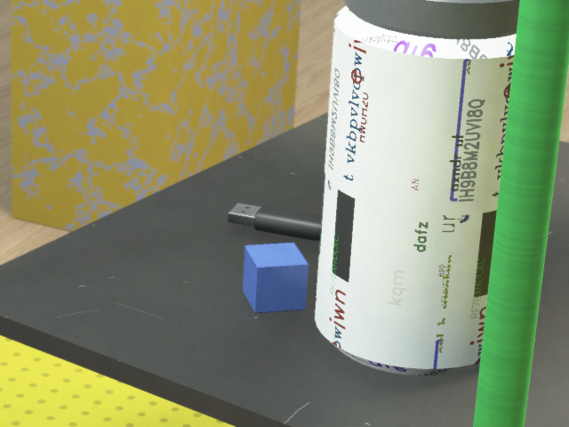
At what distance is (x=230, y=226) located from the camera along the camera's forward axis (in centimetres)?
72.6

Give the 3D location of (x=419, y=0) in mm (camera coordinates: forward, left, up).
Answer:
(556, -44, 69)

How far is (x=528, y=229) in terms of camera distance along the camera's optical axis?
49.1cm

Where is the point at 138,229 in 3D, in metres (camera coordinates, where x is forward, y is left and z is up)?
(0.717, 0.061, -0.007)

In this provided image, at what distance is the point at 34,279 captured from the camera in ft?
2.189

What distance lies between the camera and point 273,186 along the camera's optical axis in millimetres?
771

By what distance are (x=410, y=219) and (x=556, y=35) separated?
128 mm

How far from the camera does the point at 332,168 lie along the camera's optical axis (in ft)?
1.966

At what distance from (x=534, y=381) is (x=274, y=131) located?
115.93 inches

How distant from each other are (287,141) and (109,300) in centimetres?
19.6

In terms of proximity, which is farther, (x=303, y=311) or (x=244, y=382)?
(x=303, y=311)

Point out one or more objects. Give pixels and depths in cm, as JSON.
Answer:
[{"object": "USB stick", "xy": [277, 221], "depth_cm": 71.6}]

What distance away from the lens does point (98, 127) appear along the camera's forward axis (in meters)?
3.102

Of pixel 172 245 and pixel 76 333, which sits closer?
pixel 76 333

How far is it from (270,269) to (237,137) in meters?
2.731

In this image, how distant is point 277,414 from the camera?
580mm

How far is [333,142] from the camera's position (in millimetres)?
597
